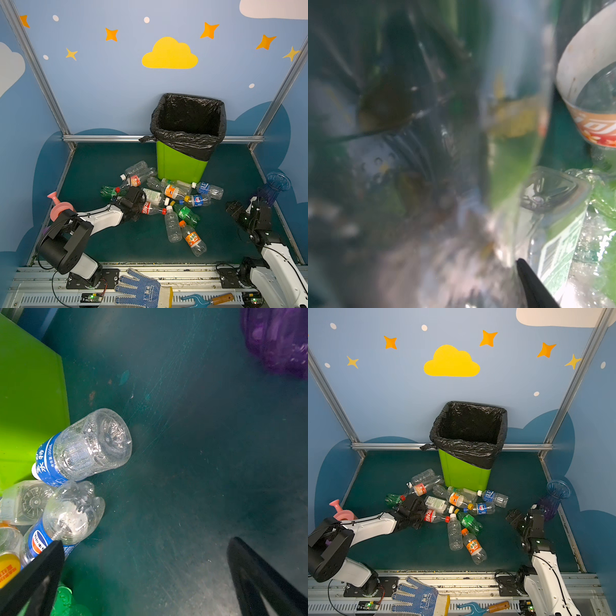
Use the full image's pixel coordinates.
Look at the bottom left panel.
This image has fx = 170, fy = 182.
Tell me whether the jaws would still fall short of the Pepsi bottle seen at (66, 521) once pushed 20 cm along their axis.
No.
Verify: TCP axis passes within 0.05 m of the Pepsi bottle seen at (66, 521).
No.
